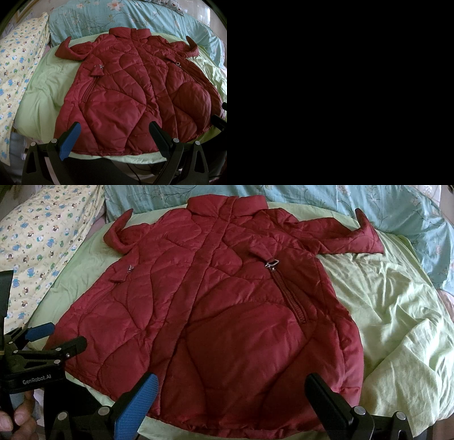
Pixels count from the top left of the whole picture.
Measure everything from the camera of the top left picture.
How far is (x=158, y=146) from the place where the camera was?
0.078 meters

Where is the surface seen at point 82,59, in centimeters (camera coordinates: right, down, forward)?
(-16.0, -17.8, 39.6)

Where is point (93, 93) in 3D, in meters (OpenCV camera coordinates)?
(-0.061, -0.006, 0.261)

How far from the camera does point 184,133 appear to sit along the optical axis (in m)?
0.175

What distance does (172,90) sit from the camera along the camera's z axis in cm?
25.1

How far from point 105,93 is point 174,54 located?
0.454 metres

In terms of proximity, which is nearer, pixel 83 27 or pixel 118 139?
pixel 118 139

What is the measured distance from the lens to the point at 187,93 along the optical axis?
0.216 meters

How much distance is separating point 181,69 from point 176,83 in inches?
4.74

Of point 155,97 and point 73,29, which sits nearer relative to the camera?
point 155,97

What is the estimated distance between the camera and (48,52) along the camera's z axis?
1.665ft

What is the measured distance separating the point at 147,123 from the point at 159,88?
13.0 centimetres

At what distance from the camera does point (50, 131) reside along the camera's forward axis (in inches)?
9.44

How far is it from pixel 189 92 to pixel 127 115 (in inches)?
8.98

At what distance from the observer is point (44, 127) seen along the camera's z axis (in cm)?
24.5

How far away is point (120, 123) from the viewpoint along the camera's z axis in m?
0.203
